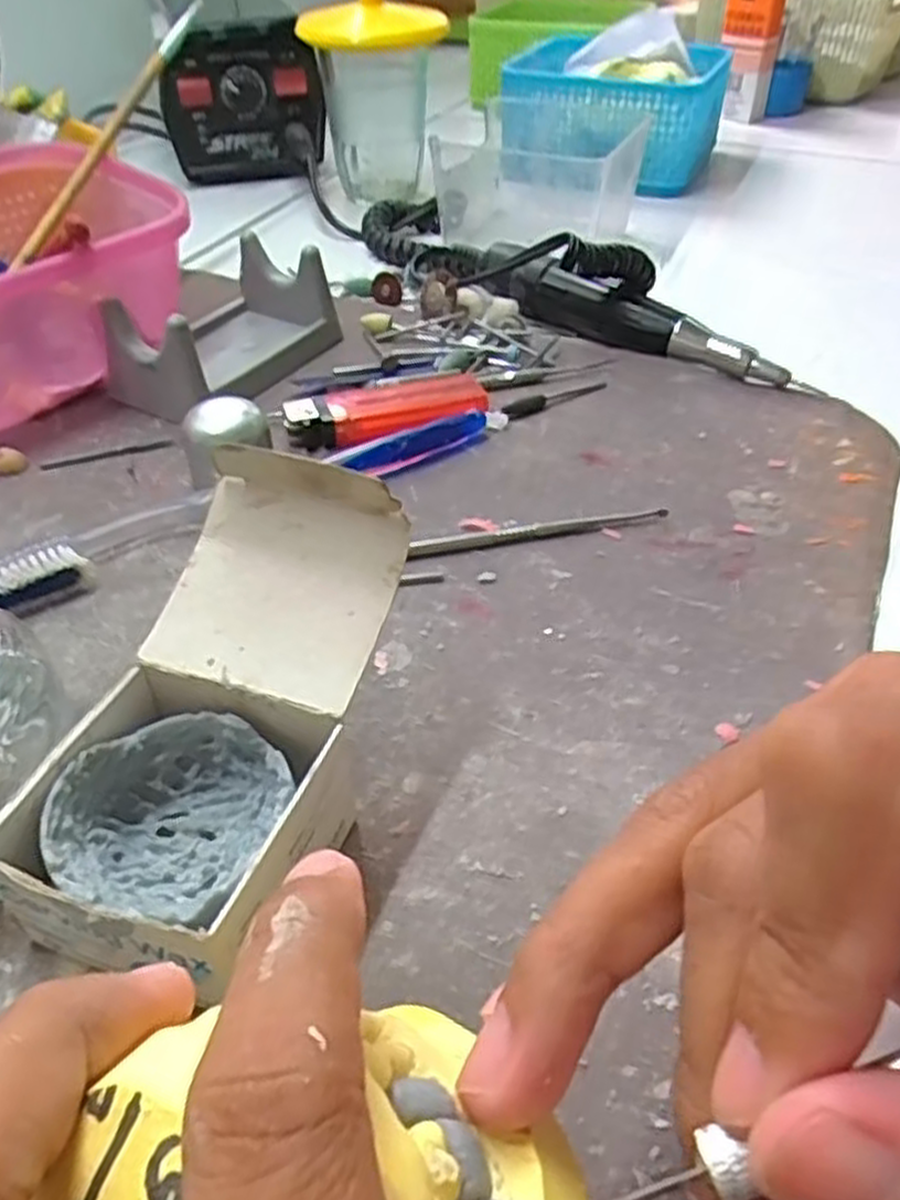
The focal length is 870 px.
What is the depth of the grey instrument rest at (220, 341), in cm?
36.8
